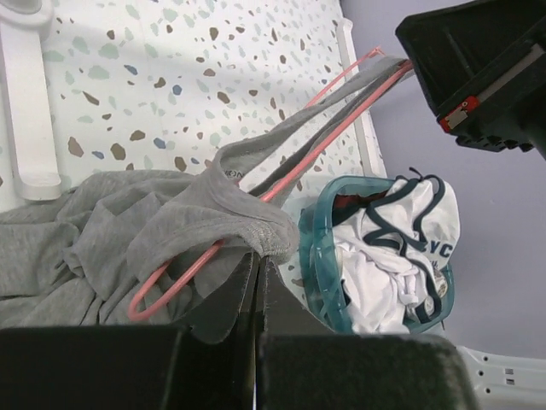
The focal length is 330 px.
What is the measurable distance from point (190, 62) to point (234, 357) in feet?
1.516

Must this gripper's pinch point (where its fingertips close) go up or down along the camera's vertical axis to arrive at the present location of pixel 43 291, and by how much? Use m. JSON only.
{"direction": "down", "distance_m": 0.043}

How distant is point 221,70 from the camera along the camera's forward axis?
478 mm

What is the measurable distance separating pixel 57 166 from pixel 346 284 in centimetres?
35.7

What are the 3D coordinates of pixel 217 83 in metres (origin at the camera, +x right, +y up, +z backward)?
(-0.086, 0.176, -0.469)

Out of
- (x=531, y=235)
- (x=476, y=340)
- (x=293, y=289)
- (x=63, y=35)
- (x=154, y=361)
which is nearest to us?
(x=154, y=361)

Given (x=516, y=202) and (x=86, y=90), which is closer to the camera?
(x=86, y=90)

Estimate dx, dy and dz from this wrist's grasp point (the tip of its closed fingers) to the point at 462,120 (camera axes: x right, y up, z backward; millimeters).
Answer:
(96, 66, -8)

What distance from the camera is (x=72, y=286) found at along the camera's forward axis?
0.265 metres

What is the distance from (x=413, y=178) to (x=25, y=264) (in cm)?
52.9

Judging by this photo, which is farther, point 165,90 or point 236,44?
point 236,44

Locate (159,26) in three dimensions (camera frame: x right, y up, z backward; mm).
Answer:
(-154, 234, -424)

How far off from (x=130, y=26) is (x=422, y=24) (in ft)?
1.144

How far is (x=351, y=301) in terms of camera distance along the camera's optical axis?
1.421ft

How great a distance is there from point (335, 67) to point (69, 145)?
0.549m

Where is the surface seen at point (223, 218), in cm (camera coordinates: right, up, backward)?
(-2.6, -0.5, -15.5)

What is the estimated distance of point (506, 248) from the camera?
2.089 feet

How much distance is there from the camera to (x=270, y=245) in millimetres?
145

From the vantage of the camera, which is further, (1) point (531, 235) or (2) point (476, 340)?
(2) point (476, 340)

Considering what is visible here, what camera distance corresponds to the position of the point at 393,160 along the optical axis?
784mm

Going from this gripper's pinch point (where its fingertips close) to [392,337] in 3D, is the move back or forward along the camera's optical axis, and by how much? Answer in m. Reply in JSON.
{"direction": "back", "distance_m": 0.114}

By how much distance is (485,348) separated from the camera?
684 mm

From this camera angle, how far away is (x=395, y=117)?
30.33 inches

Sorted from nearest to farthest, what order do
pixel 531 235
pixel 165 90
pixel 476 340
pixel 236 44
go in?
pixel 165 90 → pixel 236 44 → pixel 531 235 → pixel 476 340

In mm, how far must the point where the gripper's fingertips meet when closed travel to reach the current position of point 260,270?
26

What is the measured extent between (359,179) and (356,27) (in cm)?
51.3

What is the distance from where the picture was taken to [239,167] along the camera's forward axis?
0.197m
